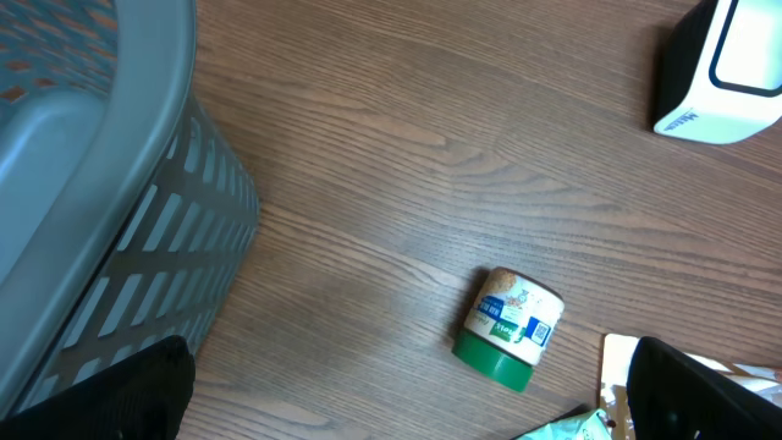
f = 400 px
Question: If this photo were printed across a two-page spread, which page would the grey slatted plastic basket at [117, 188] be on, left or right?
[A] left [B] right
Answer: [A]

Question: If the grey slatted plastic basket at [117, 188] were dragged vertically to the bottom of the photo, would the bottom-left quarter contain it?
[A] yes [B] no
Answer: [A]

